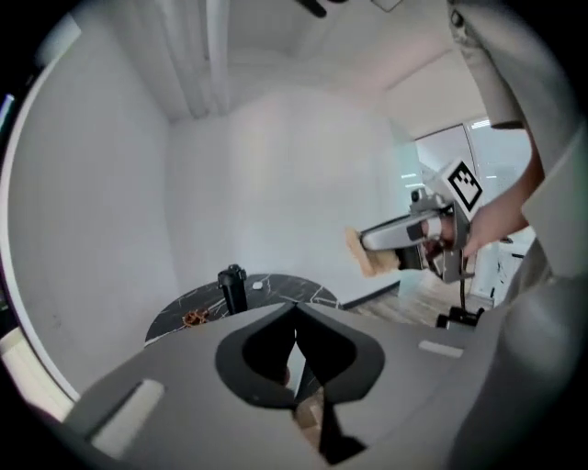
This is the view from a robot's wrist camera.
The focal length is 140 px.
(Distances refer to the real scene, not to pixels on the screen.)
What's the straight distance from the spot at pixel (356, 223) over to the spot at pixel (214, 122)?
=> 1629mm
distance camera the spot at pixel (209, 275)
=> 1019mm
The spot at pixel (375, 234) vs the spot at pixel (214, 122): is the first one nearer the camera? Write 1 for yes and 0 for no.
=> 1
Depth estimate for the spot at pixel (356, 223), please.
=> 1327mm
What's the z-distance of the spot at pixel (273, 171) from the camera?
=> 1076mm
How far from the camera would you say the spot at pixel (166, 212) is?
=> 883mm
The spot at pixel (367, 212) — depth?
=> 1352mm
